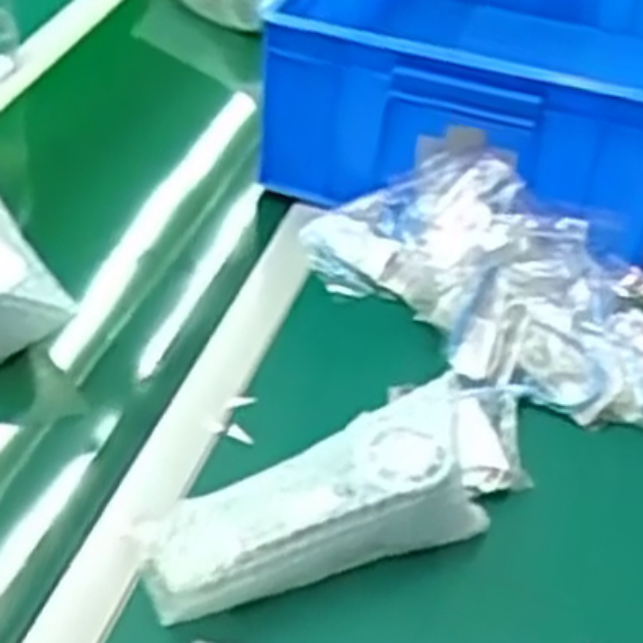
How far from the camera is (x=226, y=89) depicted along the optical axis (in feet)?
4.309

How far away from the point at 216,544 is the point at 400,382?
0.228 meters

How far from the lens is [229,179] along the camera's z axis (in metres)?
0.995

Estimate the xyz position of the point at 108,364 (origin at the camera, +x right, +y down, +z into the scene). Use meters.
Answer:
(-0.158, 0.032, 0.868)

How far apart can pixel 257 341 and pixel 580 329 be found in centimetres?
25.9

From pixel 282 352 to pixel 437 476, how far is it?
0.659 ft

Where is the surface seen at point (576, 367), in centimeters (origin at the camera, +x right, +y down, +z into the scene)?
(17.6, 3.2, 82.6)

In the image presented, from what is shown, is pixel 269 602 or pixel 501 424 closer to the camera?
pixel 269 602

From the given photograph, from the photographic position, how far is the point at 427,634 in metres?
0.730

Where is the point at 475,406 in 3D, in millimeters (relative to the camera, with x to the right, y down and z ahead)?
(103, 57, 797)

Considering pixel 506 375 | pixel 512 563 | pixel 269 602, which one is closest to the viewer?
pixel 269 602

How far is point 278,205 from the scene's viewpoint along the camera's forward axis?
1012 mm

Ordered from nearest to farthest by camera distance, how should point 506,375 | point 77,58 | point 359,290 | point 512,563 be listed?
point 512,563
point 506,375
point 359,290
point 77,58

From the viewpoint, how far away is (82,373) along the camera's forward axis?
2.821ft

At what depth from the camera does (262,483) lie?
692 mm

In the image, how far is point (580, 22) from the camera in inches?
50.98

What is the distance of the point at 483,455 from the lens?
0.768 meters

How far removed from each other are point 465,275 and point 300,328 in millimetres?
128

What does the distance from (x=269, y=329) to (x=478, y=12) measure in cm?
54.0

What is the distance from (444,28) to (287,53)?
45.1 centimetres

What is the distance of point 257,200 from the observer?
101.5 cm

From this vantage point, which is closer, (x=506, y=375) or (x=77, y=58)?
(x=506, y=375)

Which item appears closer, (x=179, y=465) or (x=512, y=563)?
(x=512, y=563)
